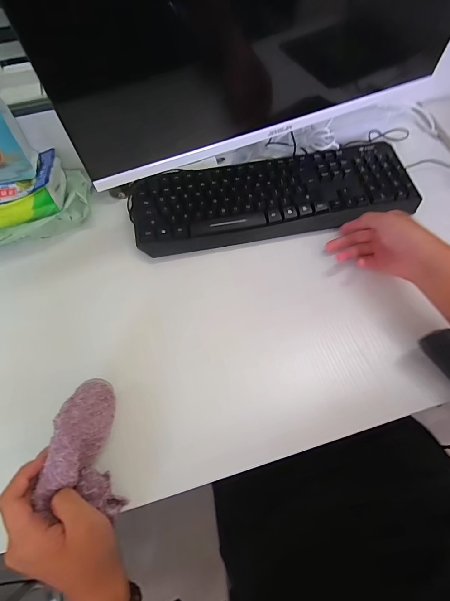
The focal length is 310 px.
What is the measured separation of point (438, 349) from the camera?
0.33 metres

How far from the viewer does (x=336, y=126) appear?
0.61 m

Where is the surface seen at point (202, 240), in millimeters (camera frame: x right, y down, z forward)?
(-33, -90, 457)

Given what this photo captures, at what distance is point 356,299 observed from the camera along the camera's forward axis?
41.9 cm

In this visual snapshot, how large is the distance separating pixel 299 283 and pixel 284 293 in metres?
0.03

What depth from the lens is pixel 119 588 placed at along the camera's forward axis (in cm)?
27.6

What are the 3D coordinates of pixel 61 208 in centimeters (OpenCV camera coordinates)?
(-24.2, -13.6, 45.3)

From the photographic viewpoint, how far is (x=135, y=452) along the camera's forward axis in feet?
1.32

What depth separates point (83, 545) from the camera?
26.1 cm

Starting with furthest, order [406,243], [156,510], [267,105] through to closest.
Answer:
[156,510] > [267,105] > [406,243]

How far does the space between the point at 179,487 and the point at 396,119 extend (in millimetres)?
745

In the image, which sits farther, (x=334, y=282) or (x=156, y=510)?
(x=156, y=510)

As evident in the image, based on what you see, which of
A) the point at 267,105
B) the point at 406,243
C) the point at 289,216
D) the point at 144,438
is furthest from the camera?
the point at 267,105

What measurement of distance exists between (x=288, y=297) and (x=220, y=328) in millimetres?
117

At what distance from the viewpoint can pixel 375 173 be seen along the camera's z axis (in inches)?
19.15

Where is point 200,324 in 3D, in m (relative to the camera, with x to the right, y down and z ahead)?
(-0.039, 0.038, 0.480)

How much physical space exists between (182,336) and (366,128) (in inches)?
20.39

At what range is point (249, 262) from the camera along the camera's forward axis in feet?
1.55

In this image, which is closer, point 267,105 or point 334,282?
point 334,282

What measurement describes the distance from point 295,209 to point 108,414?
374 millimetres

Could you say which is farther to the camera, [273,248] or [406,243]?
[273,248]

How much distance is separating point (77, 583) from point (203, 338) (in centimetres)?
29.9

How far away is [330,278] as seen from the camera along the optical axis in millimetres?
437
